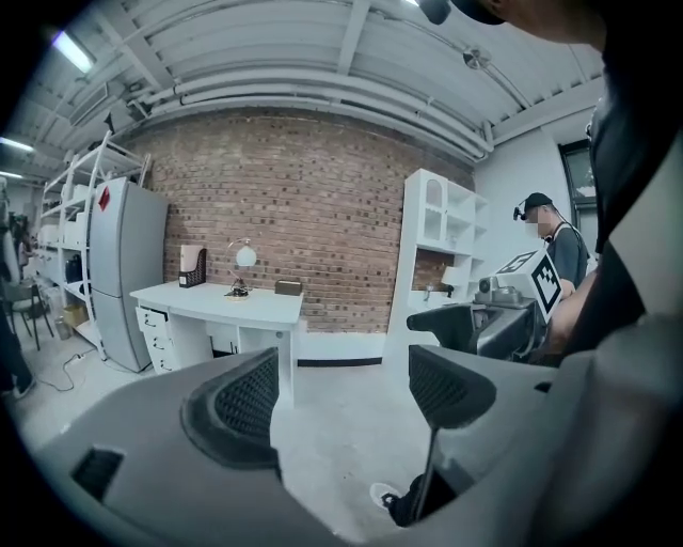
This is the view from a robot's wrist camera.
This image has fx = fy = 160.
Depth-wise, the surface at column 251, row 231 or the surface at column 362, row 328: which comes first?
Answer:
surface at column 251, row 231
I need the depth offset of the surface at column 396, row 217 relative to the surface at column 278, row 205, please. [m] Digits only.
Answer:
0.22
So how far away from us is the surface at column 399, row 308 in this picture, in m? Digits only.
Answer:
1.37
Which sits closer to the camera, the surface at column 463, row 255 or the surface at column 240, row 209, in this frame?
Answer:
surface at column 240, row 209
How far apart are the surface at column 362, row 328 and the surface at column 251, row 231 in real space, point to point, in m? Digits only.
Answer:
1.35
